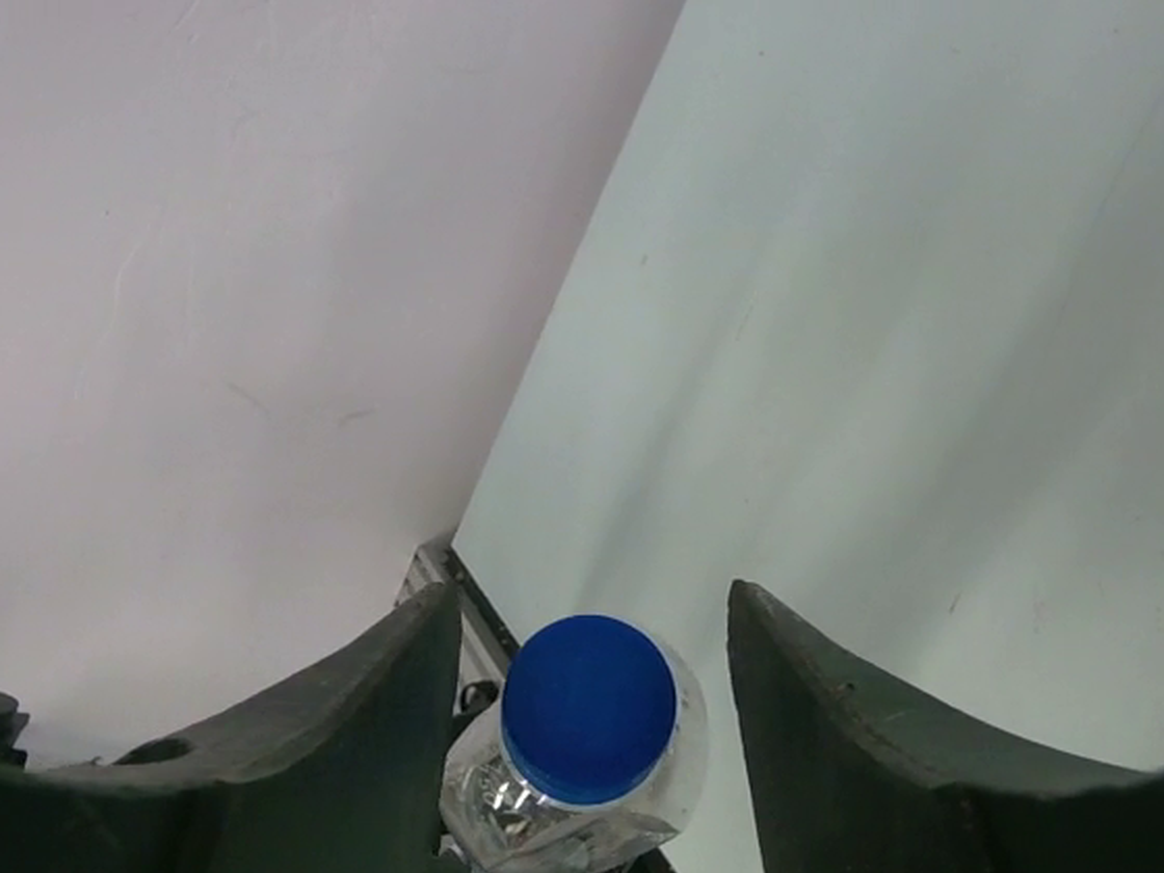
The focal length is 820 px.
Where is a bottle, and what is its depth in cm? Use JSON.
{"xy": [578, 774], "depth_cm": 13.2}
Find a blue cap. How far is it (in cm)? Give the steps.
Position in the image: (587, 695)
Edges: (589, 616), (589, 803)
Apparent span = 803 - 616 = 187 px
Actual span ~ 3.1 cm
Distance from the camera = focal length * actual span / apparent span = 820 * 3.1 / 187 = 13.6 cm
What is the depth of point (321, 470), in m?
0.78
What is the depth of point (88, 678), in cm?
76.6
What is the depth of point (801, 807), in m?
0.10
